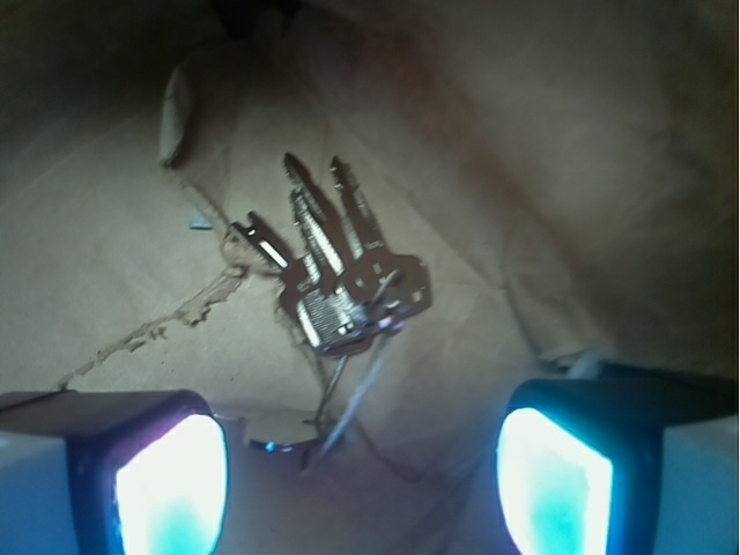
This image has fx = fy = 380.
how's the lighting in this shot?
it's pretty dim overall, with bright bluish-white glows near the bottom left and right corners.
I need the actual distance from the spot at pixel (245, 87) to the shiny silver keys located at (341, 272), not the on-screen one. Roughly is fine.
7 cm.
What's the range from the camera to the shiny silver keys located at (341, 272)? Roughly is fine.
12 cm.
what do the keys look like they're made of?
they look like shiny silver metal.
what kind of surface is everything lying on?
torn, creased brown paper or cardboard
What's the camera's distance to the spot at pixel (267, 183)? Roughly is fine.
12 cm.
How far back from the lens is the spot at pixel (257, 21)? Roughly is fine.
12 cm.
